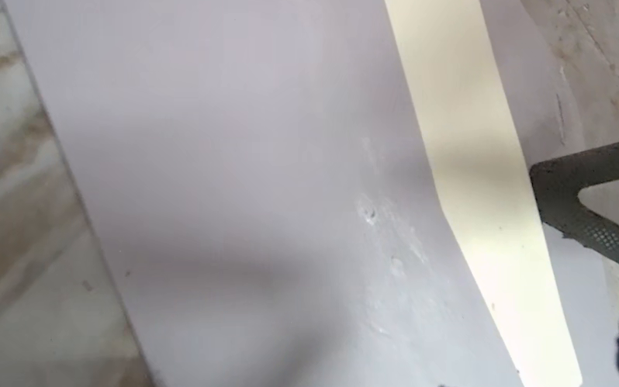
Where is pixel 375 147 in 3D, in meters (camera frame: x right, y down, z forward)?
(0.017, -0.011, 0.134)

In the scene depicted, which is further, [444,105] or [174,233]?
[444,105]

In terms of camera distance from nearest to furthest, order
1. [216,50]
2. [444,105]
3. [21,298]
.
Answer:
[21,298]
[216,50]
[444,105]

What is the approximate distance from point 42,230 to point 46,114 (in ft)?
0.063

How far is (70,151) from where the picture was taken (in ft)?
0.312

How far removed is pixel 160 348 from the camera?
0.336 ft

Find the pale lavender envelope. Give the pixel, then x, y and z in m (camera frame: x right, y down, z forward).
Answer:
(207,91), at (-0.022, -0.021, 0.110)

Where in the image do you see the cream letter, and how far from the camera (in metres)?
(465,139), 0.154 metres

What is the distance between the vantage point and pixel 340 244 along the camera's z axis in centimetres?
12.6

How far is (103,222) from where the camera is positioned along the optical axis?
9.8 cm

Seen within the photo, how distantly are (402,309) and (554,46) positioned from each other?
115 mm

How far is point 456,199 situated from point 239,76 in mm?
72

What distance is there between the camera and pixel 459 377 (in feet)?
0.473

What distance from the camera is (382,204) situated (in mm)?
134

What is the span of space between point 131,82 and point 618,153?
13.9 cm

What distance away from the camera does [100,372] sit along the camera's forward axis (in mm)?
96

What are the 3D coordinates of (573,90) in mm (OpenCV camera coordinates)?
(99, -36, 192)

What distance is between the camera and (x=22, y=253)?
0.090 m

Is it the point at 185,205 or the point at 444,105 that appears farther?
the point at 444,105
